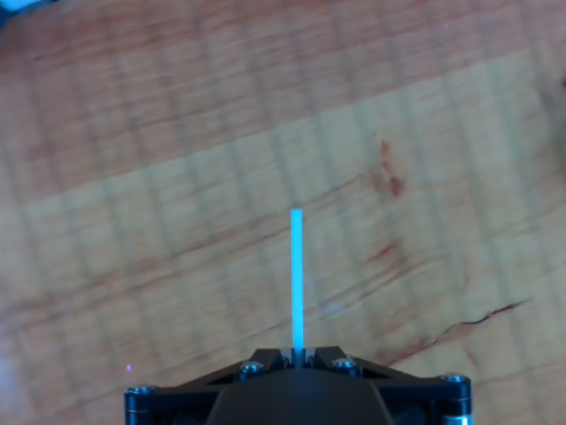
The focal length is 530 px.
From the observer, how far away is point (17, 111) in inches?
19.74

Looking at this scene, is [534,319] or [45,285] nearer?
[534,319]

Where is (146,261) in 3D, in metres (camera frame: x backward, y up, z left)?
(-0.496, -0.045, 0.126)

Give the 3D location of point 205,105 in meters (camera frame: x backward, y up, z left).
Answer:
(-0.489, 0.097, 0.070)

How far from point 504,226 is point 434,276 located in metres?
0.077

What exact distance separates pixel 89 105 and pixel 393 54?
0.917 feet

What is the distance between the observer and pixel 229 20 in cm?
48.6

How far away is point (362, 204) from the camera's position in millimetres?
481

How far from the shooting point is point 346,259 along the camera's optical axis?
1.586 feet

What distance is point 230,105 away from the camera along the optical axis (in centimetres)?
48.7

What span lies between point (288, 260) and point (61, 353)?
0.228 m

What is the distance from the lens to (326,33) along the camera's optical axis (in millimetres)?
479

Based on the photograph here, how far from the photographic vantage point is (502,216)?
47.2 centimetres

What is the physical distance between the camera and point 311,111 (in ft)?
1.582

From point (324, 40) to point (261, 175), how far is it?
13.3cm

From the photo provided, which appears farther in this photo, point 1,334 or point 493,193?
point 1,334

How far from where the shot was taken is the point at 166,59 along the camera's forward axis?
491 mm

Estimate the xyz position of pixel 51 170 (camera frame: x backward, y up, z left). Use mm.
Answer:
(-500, 38, 213)

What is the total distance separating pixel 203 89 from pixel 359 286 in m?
0.229

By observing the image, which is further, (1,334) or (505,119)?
(1,334)

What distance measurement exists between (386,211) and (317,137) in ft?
0.300
